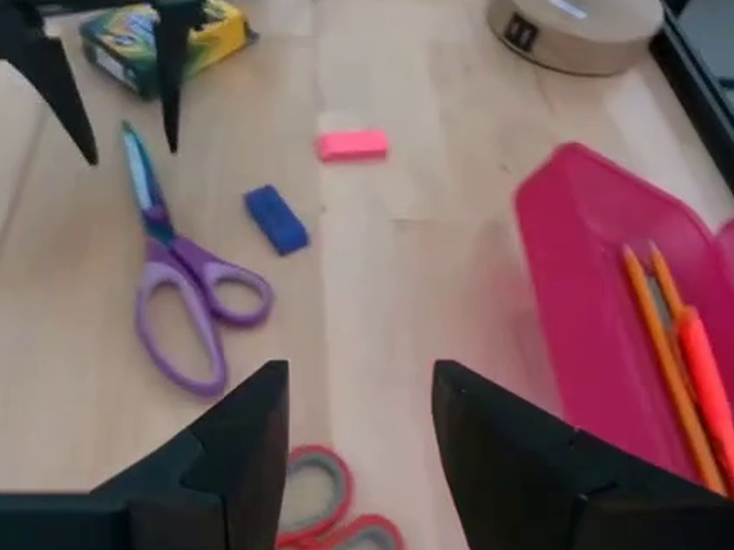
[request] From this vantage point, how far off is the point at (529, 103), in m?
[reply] I'd estimate 0.446 meters.
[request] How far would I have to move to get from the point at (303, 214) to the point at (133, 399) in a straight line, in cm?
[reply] Just about 15.2 centimeters.
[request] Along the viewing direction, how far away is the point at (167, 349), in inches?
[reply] About 11.0 inches.
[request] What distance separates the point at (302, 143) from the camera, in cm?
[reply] 37.9 centimeters or so.
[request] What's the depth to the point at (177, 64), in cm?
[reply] Around 28.5 centimeters.
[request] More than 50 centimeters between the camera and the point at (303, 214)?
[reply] no
